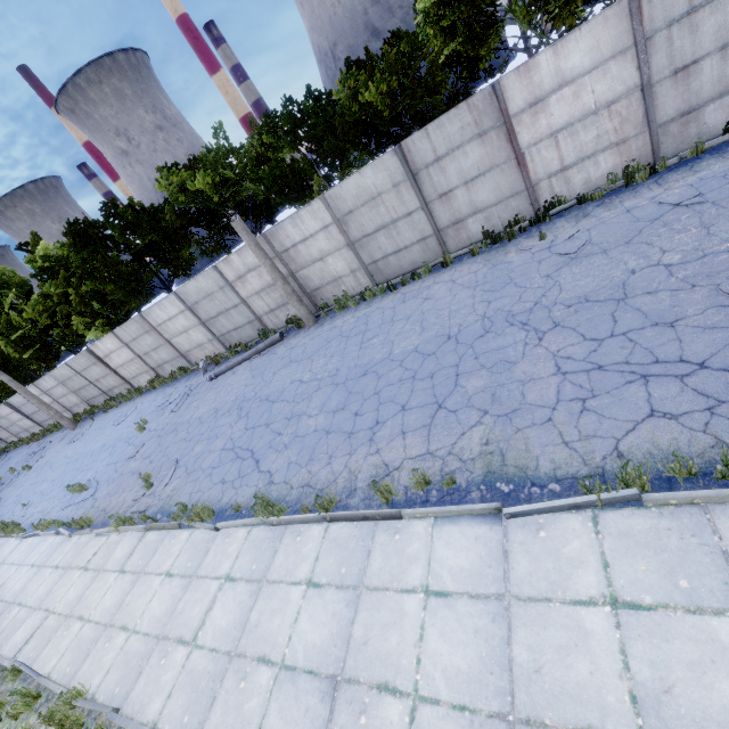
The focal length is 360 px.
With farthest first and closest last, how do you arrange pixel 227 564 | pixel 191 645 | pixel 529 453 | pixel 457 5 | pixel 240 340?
pixel 240 340 → pixel 457 5 → pixel 227 564 → pixel 191 645 → pixel 529 453

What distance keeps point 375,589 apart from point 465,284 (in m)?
7.93

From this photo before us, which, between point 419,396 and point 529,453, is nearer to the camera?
point 529,453

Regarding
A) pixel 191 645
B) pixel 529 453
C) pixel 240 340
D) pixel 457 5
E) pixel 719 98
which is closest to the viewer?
pixel 529 453

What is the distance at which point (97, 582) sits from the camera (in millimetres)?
8836

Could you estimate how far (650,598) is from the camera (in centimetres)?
343

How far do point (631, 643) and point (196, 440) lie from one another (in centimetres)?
1196

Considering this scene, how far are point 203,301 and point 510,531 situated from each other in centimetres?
1599

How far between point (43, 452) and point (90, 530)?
19.2 m

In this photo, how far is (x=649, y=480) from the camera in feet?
13.7

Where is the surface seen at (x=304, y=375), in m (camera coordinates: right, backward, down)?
(-1.87, -11.41, 0.34)

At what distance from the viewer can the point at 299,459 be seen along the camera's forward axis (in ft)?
26.8

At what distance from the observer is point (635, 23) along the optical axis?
8023mm

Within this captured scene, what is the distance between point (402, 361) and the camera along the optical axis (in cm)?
892

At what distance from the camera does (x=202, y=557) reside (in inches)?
292

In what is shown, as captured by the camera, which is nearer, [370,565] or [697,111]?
[370,565]

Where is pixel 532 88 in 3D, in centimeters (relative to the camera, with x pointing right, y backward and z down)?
(423, -918, -696)

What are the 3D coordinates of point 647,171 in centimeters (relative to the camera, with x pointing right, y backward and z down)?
(708, -912, -483)

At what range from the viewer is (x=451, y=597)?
172 inches

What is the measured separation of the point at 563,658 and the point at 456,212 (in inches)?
437

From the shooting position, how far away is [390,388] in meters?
8.33

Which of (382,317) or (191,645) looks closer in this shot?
(191,645)

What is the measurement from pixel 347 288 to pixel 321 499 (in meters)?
9.24
